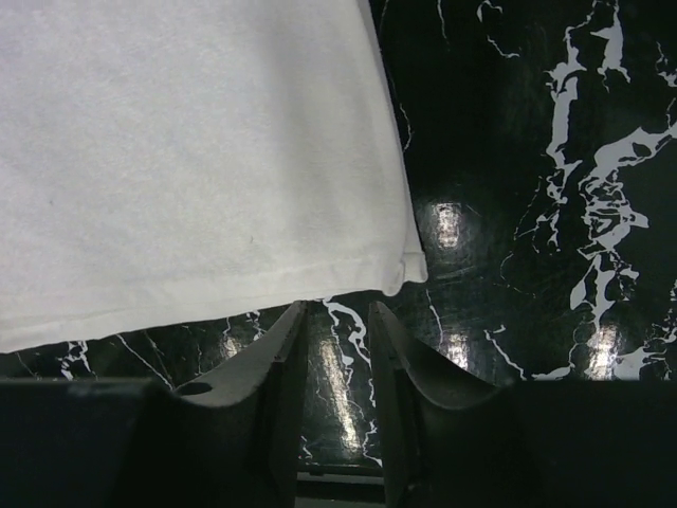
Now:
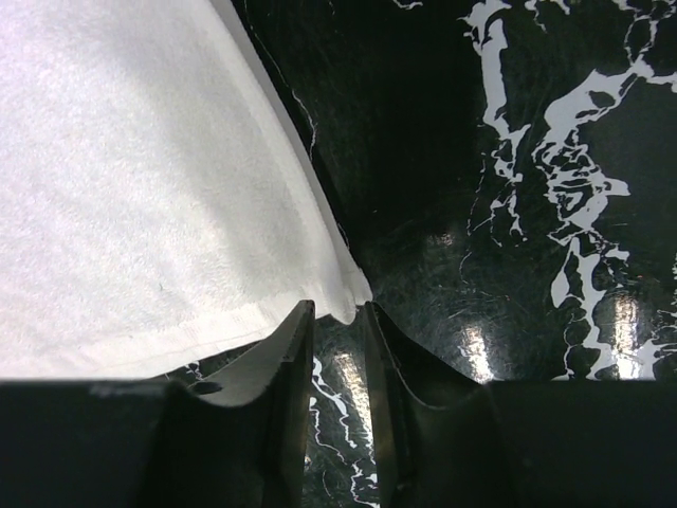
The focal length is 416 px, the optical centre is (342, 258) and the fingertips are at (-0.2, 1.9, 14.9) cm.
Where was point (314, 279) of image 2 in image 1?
[382, 252]
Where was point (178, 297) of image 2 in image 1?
[263, 251]
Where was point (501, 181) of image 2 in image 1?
[550, 201]
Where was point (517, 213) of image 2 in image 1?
[557, 228]
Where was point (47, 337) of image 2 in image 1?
[137, 270]
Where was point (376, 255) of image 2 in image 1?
[436, 242]
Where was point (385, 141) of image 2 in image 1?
[465, 154]
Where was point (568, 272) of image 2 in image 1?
[587, 282]
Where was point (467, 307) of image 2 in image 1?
[499, 298]
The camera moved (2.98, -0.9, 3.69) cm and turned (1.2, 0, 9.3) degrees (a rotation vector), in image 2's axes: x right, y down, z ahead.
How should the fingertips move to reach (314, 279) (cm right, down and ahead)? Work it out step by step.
In image 1: (382, 252)
Lens distortion: small
Corrected for the turn = (382, 252) rotated by (-1.2, 0, -9.3) degrees = (381, 254)
Disparity in x = 381 - 314 = 67 px
Pixels from centre = 381 - 342 = 39 px
Depth = (focal length · move right - pixels from centre · move ahead) / disparity = (416 · 2.98 - 39 · 3.69) / 67 = (1239.68 - 143.91) / 67 = 1095.77 / 67 = 16.4 cm
Right of the camera = (x - centre x) · depth / focal length = (314 - 342) · 16.4 / 416 = -1.1 cm
Down from the camera = (y - centre y) · depth / focal length = (279 - 258) · 16.4 / 416 = 0.8 cm
Offset = (right, down, depth) - fingertips = (-1.1, 0.8, 16.4) - (-0.2, 1.9, 14.9) = (-0.9, -1.1, 1.5) cm
Between the fingers? no
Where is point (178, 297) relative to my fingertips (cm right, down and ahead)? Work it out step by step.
In image 1: (263, 251)
Lens distortion: small
Corrected for the turn = (263, 251) rotated by (-1.2, 0, -9.3) degrees = (264, 273)
Disparity in x = 264 - 178 = 86 px
Pixels from centre = 264 - 342 = -78 px
Depth = (focal length · move right - pixels from centre · move ahead) / disparity = (416 · 2.98 - (-78) · 3.69) / 86 = (1239.68 - (-287.82)) / 86 = 1527.5 / 86 = 17.8 cm
Right of the camera = (x - centre x) · depth / focal length = (178 - 342) · 17.8 / 416 = -7.0 cm
Down from the camera = (y - centre y) · depth / focal length = (297 - 258) · 17.8 / 416 = 1.7 cm
Offset = (right, down, depth) - fingertips = (-7.0, 1.7, 17.8) - (-0.2, 1.9, 14.9) = (-6.8, -0.2, 2.9) cm
Between the fingers? no
